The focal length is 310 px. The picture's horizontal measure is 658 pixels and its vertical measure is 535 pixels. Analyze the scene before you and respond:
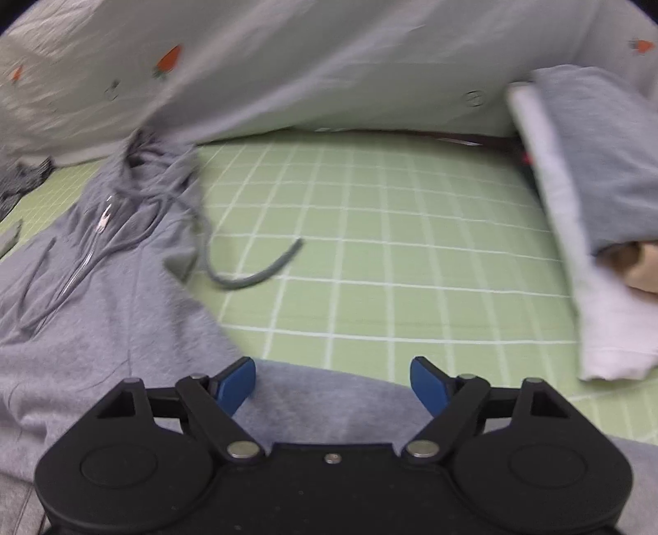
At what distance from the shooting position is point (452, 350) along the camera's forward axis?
19.0 cm

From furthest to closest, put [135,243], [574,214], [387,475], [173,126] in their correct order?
[173,126], [135,243], [574,214], [387,475]

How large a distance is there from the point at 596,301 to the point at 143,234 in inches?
15.18

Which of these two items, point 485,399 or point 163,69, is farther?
point 163,69

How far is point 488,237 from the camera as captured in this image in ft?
0.877

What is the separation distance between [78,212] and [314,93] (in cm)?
35.1

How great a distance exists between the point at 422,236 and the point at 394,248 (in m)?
0.034

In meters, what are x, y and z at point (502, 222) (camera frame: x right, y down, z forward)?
(0.178, -0.067, 0.284)

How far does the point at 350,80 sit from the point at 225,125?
0.199 m

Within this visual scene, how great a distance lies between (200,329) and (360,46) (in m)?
0.341

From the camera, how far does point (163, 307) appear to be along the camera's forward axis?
0.188m

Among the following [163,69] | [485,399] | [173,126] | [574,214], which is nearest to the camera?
[485,399]

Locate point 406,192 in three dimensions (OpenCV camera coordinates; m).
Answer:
(0.077, -0.099, 0.312)

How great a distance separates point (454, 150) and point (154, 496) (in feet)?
1.565

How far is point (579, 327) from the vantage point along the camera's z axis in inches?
6.70

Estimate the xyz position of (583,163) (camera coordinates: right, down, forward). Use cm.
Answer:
(20.3, -9.9, 17.1)

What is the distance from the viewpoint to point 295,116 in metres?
0.371

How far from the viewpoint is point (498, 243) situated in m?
0.262

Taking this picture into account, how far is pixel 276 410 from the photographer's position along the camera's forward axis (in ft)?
0.432

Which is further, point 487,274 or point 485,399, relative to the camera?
point 487,274

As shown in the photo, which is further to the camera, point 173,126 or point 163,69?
point 173,126

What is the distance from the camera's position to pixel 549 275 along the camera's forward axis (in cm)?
23.4

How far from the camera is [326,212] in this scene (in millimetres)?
288
